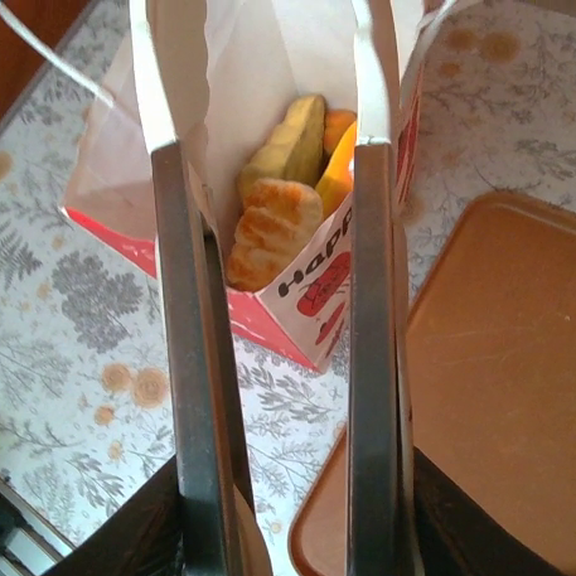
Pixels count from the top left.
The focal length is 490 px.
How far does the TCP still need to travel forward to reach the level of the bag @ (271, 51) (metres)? 0.329 metres or so.
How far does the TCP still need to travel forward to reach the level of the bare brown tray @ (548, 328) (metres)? 0.290 metres or so.
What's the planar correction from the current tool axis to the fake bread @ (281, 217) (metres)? To line the gripper up with the fake bread @ (281, 217) in its own frame, it should move 0.006 metres left and 0.026 metres down.
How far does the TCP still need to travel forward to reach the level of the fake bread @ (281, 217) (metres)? 0.258 metres or so.
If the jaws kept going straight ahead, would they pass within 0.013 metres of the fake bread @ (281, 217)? No.
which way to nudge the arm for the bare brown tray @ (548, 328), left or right Right!
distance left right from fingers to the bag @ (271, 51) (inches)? 0.5 inches left or so.
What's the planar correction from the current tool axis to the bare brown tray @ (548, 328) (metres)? Move the gripper 0.220 metres right and 0.131 metres down.
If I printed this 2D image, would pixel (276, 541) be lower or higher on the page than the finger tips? In the 2D image, pixel (276, 541) appears lower than the finger tips.
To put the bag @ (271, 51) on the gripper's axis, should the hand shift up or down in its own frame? In the gripper's own frame, the vertical direction toward the bag @ (271, 51) is up.
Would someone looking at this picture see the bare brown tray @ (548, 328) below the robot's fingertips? No.
